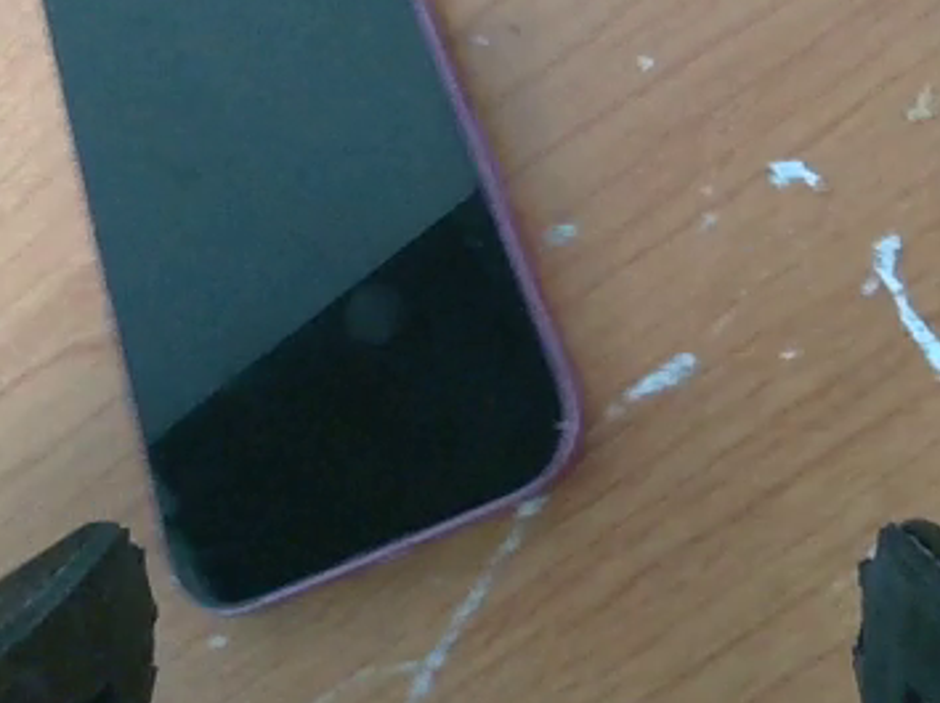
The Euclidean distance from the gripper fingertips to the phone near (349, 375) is 2.6 inches.
